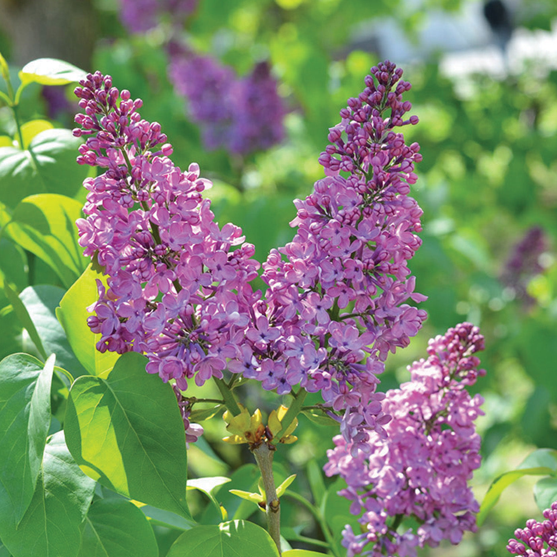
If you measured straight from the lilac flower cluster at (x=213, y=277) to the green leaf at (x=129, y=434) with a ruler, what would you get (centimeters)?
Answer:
8 centimetres
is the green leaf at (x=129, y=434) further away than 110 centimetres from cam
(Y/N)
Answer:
N
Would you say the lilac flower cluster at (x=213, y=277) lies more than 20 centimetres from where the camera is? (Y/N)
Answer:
Y
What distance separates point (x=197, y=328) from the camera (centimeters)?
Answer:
47 centimetres
